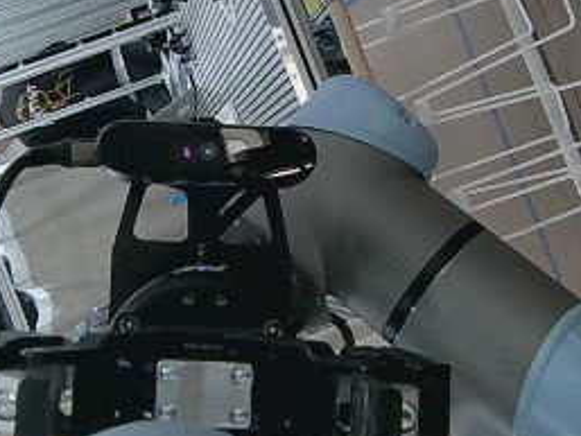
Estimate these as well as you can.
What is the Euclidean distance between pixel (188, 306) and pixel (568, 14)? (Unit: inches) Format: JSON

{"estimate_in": 20.9}

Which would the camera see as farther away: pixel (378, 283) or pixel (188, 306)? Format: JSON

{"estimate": "pixel (378, 283)"}

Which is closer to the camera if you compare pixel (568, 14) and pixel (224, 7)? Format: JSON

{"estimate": "pixel (568, 14)"}

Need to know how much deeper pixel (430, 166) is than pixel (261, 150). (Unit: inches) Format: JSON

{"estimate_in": 5.0}

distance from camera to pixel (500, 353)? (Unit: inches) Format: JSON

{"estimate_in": 18.9}

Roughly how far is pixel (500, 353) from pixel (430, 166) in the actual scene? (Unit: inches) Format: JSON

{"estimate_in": 4.3}

